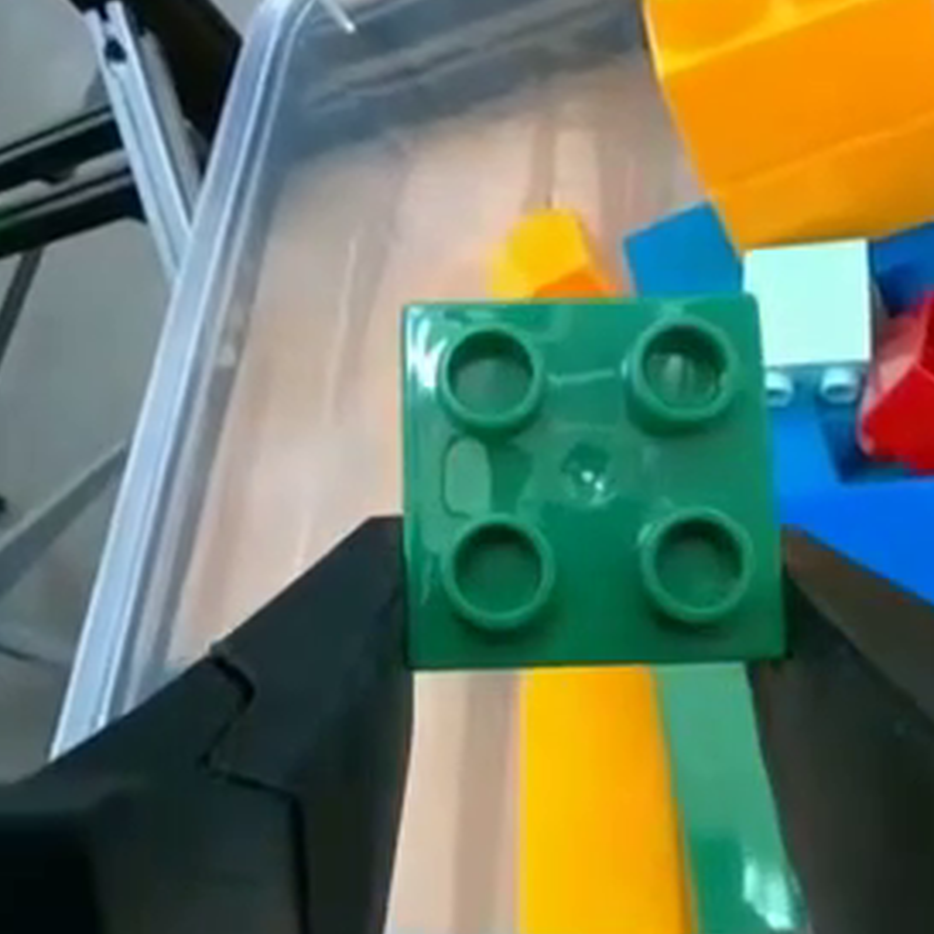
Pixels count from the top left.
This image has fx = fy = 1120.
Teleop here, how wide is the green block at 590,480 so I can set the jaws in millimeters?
31 millimeters

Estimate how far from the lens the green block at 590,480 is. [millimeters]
93 millimeters

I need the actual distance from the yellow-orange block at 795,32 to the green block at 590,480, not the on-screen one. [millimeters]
189 millimeters

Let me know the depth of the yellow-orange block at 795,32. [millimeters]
249 millimeters

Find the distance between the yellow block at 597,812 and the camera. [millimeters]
257 millimeters

